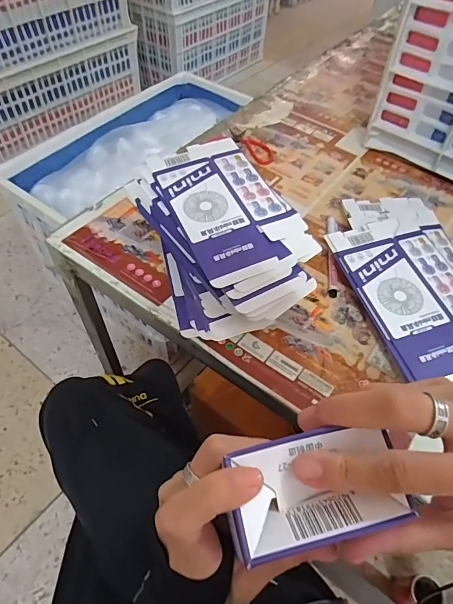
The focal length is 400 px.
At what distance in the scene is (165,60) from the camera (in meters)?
2.039

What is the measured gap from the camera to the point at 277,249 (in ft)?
1.387

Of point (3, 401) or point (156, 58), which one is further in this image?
point (156, 58)

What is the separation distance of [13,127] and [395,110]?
147.3cm

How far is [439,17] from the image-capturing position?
0.525 metres

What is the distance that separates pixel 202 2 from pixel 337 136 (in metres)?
1.763

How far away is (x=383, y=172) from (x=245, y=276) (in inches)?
15.37

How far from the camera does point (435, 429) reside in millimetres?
175

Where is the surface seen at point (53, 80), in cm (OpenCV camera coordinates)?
(-69.5, -88.8, 158.5)

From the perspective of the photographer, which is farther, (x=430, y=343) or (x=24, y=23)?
(x=24, y=23)

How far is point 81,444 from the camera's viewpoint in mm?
453

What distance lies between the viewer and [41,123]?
1.625 meters

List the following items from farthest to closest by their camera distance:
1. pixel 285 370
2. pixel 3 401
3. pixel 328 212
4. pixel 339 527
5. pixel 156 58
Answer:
pixel 156 58, pixel 3 401, pixel 328 212, pixel 285 370, pixel 339 527

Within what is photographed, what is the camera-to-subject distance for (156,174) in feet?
1.609

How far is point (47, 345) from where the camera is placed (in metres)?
1.230

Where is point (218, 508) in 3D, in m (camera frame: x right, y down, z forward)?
(-0.003, 0.086, 0.165)

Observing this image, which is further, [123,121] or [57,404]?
[123,121]

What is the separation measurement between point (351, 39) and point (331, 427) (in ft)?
3.674

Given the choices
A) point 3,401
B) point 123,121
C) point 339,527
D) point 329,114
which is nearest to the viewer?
point 339,527

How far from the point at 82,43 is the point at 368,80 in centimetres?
128.7

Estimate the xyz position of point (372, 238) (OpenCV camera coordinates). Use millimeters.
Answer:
(187, -81, 506)

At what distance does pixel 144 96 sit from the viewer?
1.422m

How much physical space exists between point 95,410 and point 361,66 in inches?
36.43
